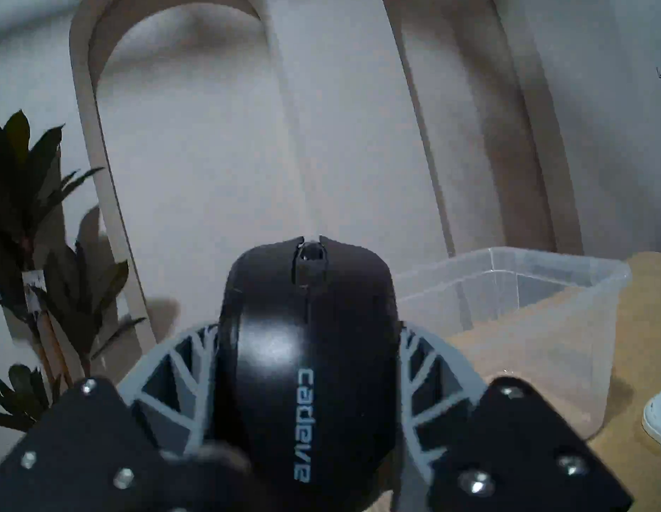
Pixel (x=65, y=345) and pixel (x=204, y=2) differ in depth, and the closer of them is pixel (x=65, y=345).
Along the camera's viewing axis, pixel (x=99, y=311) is 43.0 inches out.
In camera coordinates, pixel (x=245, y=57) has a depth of 55.1 inches.
